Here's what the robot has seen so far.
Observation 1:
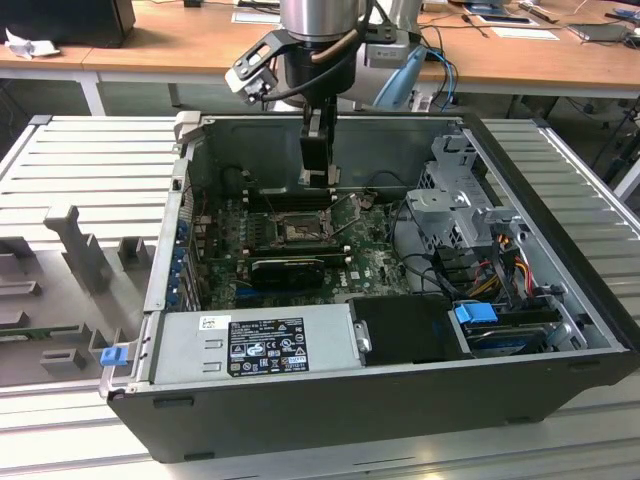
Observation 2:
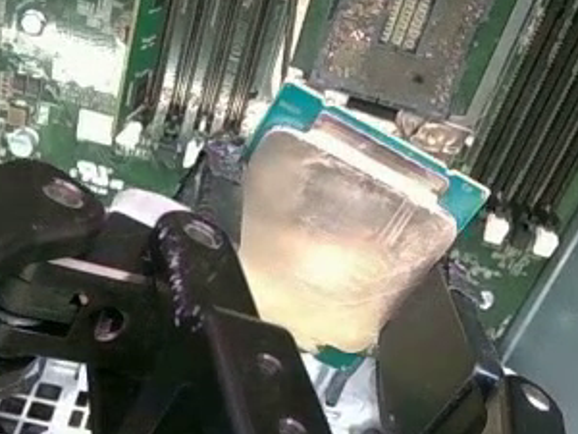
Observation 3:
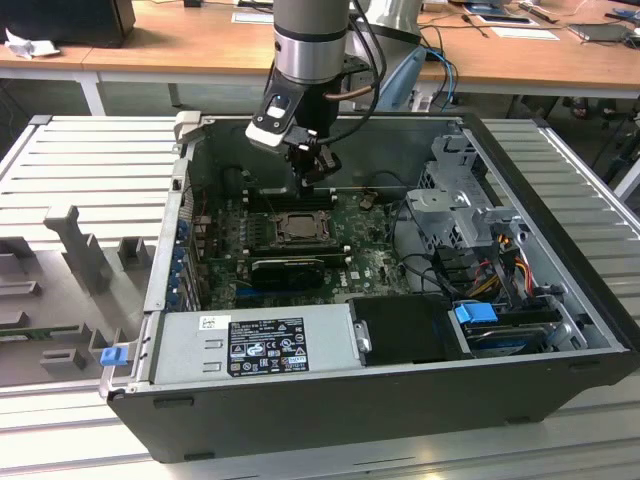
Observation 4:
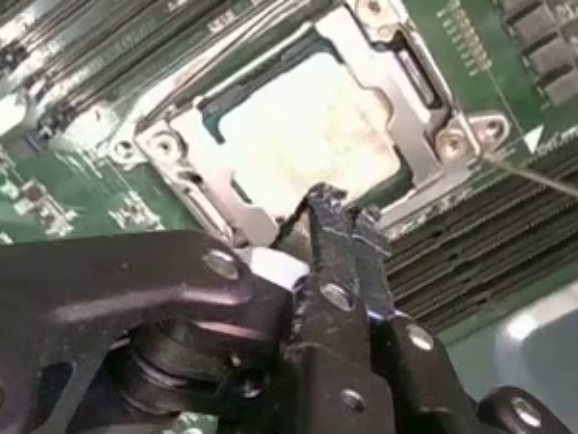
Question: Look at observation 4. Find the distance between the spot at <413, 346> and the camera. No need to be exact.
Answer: 5 in

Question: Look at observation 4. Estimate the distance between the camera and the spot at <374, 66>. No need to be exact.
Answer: 8 in

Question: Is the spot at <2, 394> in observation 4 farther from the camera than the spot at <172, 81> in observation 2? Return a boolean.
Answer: False

